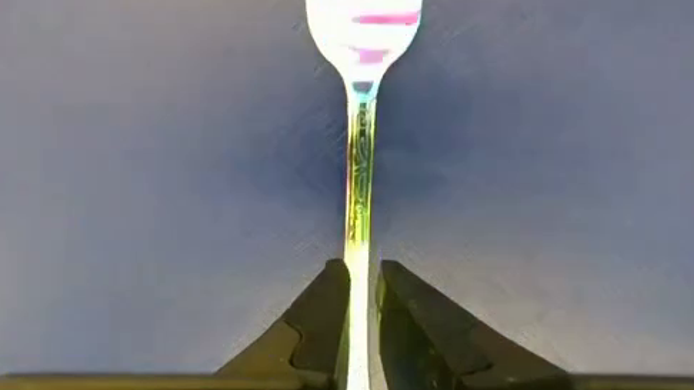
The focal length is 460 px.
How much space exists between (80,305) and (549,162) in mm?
139

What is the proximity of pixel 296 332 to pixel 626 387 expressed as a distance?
0.044 m

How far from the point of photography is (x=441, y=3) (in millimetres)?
108

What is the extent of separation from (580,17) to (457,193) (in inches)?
1.90

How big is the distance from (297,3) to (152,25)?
3.6 centimetres

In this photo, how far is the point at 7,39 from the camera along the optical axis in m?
0.112

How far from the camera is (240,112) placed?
116mm

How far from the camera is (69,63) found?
11.4 centimetres

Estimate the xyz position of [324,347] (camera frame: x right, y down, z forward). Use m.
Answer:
(-0.003, 0.022, 0.065)

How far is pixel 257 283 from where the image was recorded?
13.1cm

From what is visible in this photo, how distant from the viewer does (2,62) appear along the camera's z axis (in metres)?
0.114

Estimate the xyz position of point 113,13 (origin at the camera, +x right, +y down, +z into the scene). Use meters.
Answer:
(-0.057, -0.045, 0.110)

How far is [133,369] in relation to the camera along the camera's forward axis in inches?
5.59

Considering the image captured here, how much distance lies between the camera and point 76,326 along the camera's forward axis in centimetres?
13.8

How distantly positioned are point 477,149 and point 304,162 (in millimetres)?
43

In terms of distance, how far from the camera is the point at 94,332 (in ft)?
0.454

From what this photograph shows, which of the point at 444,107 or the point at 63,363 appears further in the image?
the point at 63,363

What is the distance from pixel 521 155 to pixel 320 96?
5.2 centimetres

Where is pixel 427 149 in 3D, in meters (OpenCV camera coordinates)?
(0.020, -0.011, 0.118)
